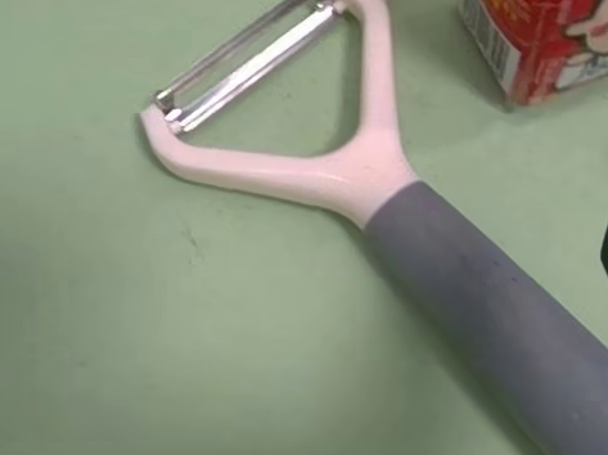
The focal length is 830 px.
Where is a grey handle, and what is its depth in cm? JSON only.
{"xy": [567, 390], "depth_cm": 15.8}
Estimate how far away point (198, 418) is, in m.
0.18
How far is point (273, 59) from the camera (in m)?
0.21
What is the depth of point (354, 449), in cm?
17.8
